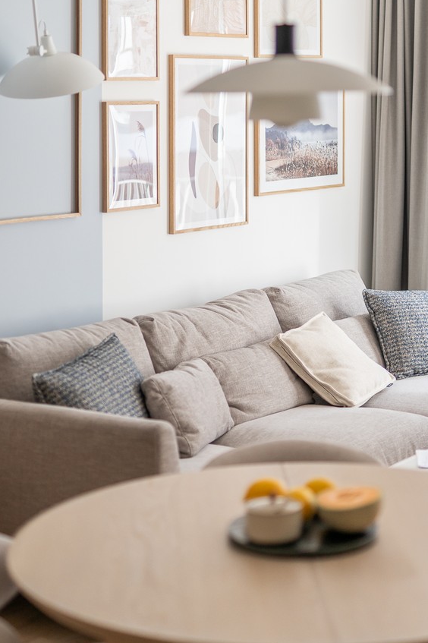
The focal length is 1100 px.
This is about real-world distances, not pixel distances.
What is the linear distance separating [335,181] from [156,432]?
2.79m

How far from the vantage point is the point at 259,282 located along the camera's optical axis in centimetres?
519

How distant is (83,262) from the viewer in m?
4.25

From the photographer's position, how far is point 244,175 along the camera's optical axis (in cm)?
498

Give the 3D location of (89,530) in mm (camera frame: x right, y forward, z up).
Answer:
(-231, 2079, -388)

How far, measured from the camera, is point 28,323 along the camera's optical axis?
13.3ft

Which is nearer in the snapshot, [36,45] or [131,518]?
[131,518]

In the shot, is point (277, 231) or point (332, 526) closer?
point (332, 526)

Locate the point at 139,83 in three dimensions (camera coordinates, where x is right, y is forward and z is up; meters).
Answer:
(-0.30, 4.40, 0.96)

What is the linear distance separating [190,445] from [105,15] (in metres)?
1.68

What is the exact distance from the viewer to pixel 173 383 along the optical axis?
3817mm

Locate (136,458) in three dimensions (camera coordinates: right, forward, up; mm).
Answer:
(-223, 3190, -391)

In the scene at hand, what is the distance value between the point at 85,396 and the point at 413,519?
1.63m

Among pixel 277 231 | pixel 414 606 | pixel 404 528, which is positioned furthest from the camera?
pixel 277 231

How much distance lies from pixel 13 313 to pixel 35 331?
0.14 metres

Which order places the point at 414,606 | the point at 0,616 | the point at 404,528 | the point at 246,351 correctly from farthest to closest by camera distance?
1. the point at 246,351
2. the point at 0,616
3. the point at 404,528
4. the point at 414,606

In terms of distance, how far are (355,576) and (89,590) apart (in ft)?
1.44

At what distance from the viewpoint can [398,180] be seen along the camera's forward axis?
5.75 metres

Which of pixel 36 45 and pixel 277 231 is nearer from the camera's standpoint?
pixel 36 45

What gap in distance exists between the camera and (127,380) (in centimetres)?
374

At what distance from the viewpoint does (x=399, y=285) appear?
5.87 meters

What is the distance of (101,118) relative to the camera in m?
4.24

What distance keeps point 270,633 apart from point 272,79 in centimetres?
89
